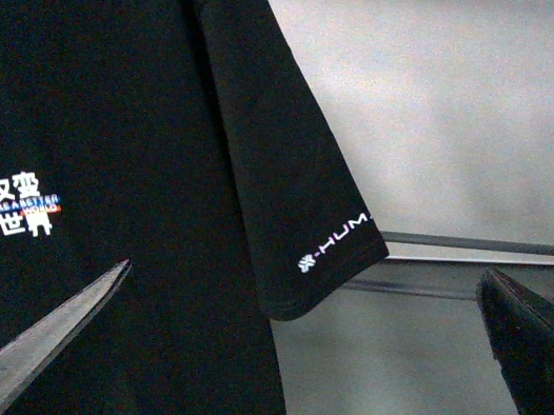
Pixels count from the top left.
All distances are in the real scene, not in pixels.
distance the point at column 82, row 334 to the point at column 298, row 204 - 220 millimetres
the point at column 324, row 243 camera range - 301 millimetres
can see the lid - no
